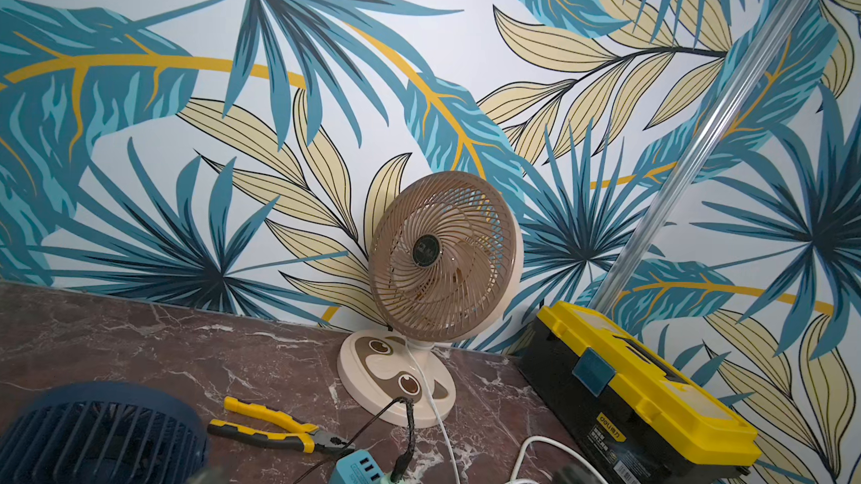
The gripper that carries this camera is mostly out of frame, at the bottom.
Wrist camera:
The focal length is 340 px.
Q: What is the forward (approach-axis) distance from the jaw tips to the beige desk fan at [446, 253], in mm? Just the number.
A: 377
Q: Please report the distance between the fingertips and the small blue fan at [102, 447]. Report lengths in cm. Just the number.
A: 23.8
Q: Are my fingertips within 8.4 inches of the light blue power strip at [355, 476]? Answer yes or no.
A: no
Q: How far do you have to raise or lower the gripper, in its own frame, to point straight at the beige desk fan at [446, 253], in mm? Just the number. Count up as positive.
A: -86
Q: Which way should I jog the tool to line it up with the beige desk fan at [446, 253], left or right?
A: right
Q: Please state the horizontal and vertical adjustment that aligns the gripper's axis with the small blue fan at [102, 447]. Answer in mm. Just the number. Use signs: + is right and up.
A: [-191, -105]
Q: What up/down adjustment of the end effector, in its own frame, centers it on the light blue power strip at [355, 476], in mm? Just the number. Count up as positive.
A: -269
